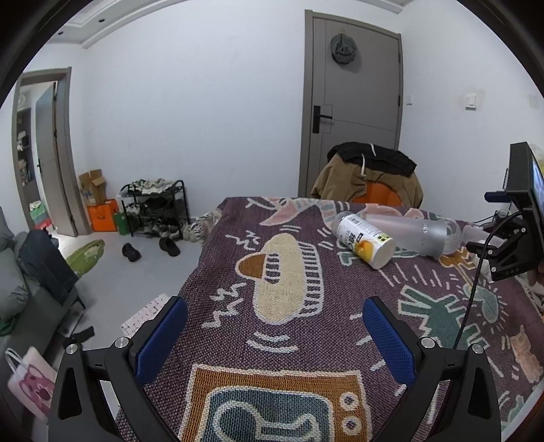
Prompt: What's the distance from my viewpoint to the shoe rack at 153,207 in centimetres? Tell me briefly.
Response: Close to 163.3 centimetres.

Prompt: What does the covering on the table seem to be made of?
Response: It seems to be made of woven fabric.

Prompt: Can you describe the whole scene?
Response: A table covered with a dark, patterned cloth fills much of the view, with a labelled white container and translucent containers lying on their sides near the far end. Behind it are a chair with clothing draped over it and a closed grey door with a cap hanging on it. To the left are a rack with shoes nearby, an open doorway and part of a grey sofa.

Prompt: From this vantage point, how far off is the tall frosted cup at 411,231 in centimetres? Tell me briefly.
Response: It's 36.0 centimetres away.

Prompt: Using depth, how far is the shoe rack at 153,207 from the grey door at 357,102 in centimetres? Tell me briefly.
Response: Looks like 196.1 centimetres.

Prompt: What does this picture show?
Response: It shows a robot gripper's blue-padded fingers over a table with a patterned cloth and a few containers lying on it, in a room with white walls and grey doors.

